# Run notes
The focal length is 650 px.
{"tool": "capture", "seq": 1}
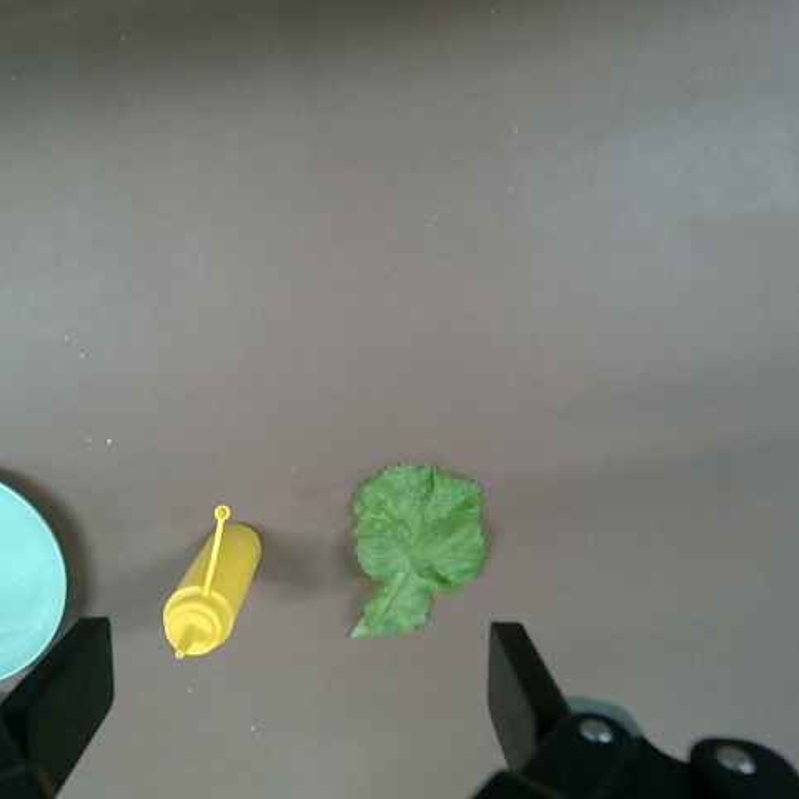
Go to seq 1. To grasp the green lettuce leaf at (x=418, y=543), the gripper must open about 112 millimetres.
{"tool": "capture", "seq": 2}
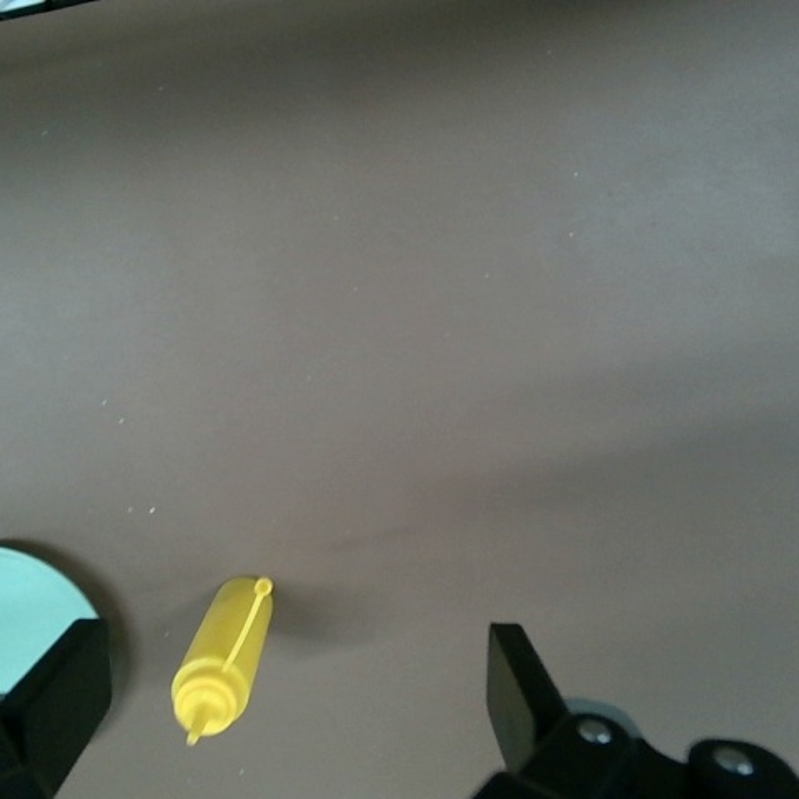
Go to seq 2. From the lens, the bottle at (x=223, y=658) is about 401 millimetres away.
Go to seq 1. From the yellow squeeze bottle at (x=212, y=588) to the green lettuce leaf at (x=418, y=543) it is 192 millimetres.
